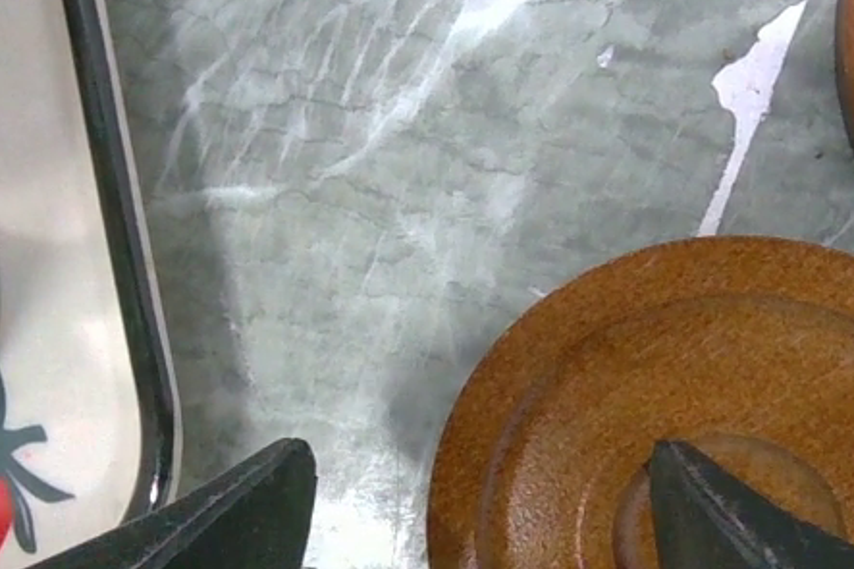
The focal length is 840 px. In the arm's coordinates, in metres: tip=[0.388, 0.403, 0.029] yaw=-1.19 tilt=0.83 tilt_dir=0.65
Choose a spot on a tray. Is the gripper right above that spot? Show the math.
Tray: pixel (114, 184)
Going straight down, the gripper lands at: (486, 454)
Gap right in the picture ~ -0.072 m
Gap up in the picture ~ 0.049 m
Picture right, in the arm's axes = (cos(yaw), sin(yaw)) = (cos(-1.19), sin(-1.19)) = (0.372, -0.928)
Picture up, in the arm's axes = (-sin(yaw), cos(yaw)) = (0.928, 0.372)
Move = gap right * picture right + gap up * picture up = -0.072 * (0.372, -0.928) + 0.049 * (0.928, 0.372) = (0.019, 0.085) m
Goal = tip + move = (0.388, 0.403) + (0.019, 0.085) = (0.407, 0.488) m
Length of the move = sqrt(0.019**2 + 0.085**2) = 0.087 m
Lined up (within 0.02 m)? 0.087 >= 0.02, so no
